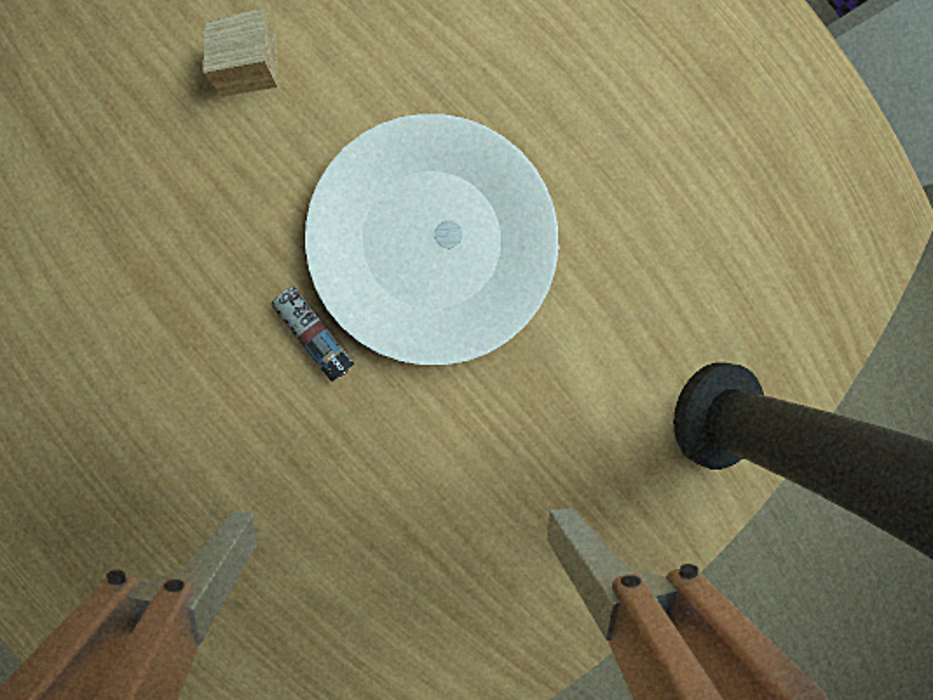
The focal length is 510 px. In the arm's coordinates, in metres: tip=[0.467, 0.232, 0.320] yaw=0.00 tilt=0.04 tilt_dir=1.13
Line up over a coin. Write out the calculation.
Coin: at (449, 234)
Where the gripper would land: (395, 398)
Gap right in the picture ≈ 0.040 m
Gap up in the picture ≈ 0.118 m
Picture right, in the arm's axes = (cos(yaw), sin(yaw)) = (cos(0.00), sin(0.00)) = (1.000, 0.000)
Picture up, in the arm's axes = (-sin(yaw), cos(yaw)) = (0.000, 1.000)
Move = gap right × picture right + gap up × picture up = 0.040 × (1.000, 0.000) + 0.118 × (0.000, 1.000) = (0.040, 0.118) m
New position = tip + move = (0.467, 0.232) + (0.040, 0.118) = (0.507, 0.350) m
Distance to move = √(0.040² + 0.118²) = 0.125 m
Lined up already (within 0.02 m)? 0.125 ≥ 0.02, so no
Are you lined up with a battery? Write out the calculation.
Battery: at (313, 334)
Where the gripper would land: (395, 398)
Gap right in the picture ≈ -0.055 m
Gap up in the picture ≈ 0.048 m
Picture right, in the arm's axes = (cos(yaw), sin(yaw)) = (cos(0.00), sin(0.00)) = (1.000, 0.000)
Picture up, in the arm's axes = (-sin(yaw), cos(yaw)) = (0.000, 1.000)
Move = gap right × picture right + gap up × picture up = -0.055 × (1.000, 0.000) + 0.048 × (0.000, 1.000) = (-0.055, 0.048) m
New position = tip + move = (0.467, 0.232) + (-0.055, 0.048) = (0.412, 0.280) m
Distance to move = √((-0.055)² + 0.048²) = 0.073 m
Lined up (within 0.02 m)? 0.073 ≥ 0.02, so no
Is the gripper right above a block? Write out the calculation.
Block: at (241, 53)
Where the gripper would land: (395, 398)
Gap right in the picture ≈ -0.107 m
Gap up in the picture ≈ 0.247 m
Picture right, in the arm's axes = (cos(yaw), sin(yaw)) = (cos(0.00), sin(0.00)) = (1.000, 0.000)
Picture up, in the arm's axes = (-sin(yaw), cos(yaw)) = (0.000, 1.000)
Move = gap right × picture right + gap up × picture up = -0.107 × (1.000, 0.000) + 0.247 × (0.000, 1.000) = (-0.107, 0.247) m
New position = tip + move = (0.467, 0.232) + (-0.107, 0.247) = (0.360, 0.479) m
Distance to move = √((-0.107)² + 0.247²) = 0.269 m
Lined up (within 0.02 m)? 0.269 ≥ 0.02, so no
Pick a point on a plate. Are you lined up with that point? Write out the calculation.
Plate: at (401, 255)
Where the gripper would land: (395, 398)
Gap right in the picture ≈ 0.006 m
Gap up in the picture ≈ 0.103 m
Picture right, in the arm's axes = (cos(yaw), sin(yaw)) = (cos(0.00), sin(0.00)) = (1.000, 0.000)
Picture up, in the arm's axes = (-sin(yaw), cos(yaw)) = (0.000, 1.000)
Move = gap right × picture right + gap up × picture up = 0.006 × (1.000, 0.000) + 0.103 × (0.000, 1.000) = (0.006, 0.103) m
New position = tip + move = (0.467, 0.232) + (0.006, 0.103) = (0.473, 0.335) m
Distance to move = √(0.006² + 0.103²) = 0.103 m
Lined up (within 0.02 m)? 0.103 ≥ 0.02, so no
